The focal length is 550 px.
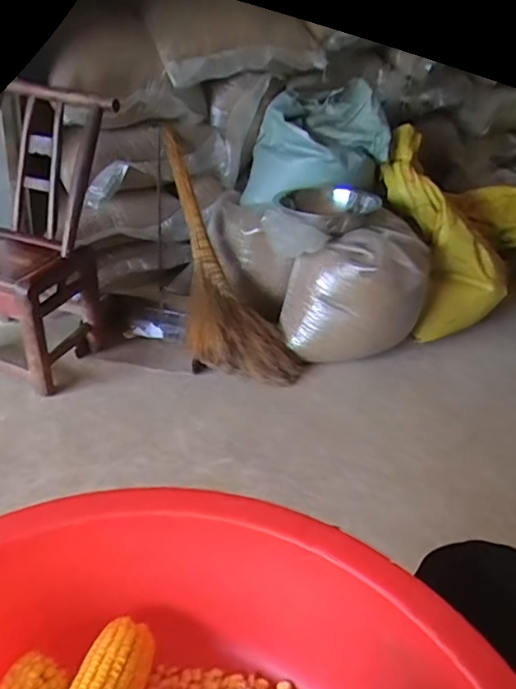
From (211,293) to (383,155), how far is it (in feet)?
2.091

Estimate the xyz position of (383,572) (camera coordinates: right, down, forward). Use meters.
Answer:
(0.093, 0.170, 0.412)

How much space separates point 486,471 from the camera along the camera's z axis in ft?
4.183

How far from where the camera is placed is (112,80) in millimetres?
1410

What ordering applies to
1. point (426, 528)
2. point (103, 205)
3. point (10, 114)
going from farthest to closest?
point (103, 205)
point (10, 114)
point (426, 528)

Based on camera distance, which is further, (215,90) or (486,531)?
(215,90)

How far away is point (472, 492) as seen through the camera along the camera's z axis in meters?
1.206

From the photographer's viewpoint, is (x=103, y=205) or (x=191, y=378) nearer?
(x=191, y=378)

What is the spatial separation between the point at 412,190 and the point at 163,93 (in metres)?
0.743

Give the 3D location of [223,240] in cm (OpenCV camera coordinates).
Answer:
(-9.9, -29.5, 156.7)

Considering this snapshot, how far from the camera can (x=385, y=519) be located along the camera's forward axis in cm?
115.7

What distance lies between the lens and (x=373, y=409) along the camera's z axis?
4.608ft

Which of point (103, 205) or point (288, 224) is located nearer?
point (288, 224)

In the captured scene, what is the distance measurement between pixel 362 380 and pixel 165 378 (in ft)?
1.757

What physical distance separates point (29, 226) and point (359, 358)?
989 mm

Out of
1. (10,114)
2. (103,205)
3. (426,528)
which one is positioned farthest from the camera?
(103,205)

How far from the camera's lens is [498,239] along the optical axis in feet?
6.829

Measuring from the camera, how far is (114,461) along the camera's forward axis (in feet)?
3.843

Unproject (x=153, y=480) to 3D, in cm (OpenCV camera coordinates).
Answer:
(-21.9, 28.4, 115.5)

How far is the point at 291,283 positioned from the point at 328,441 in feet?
1.515

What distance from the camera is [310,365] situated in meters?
1.509

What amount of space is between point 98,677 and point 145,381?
1.003 meters

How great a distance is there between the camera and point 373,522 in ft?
3.777
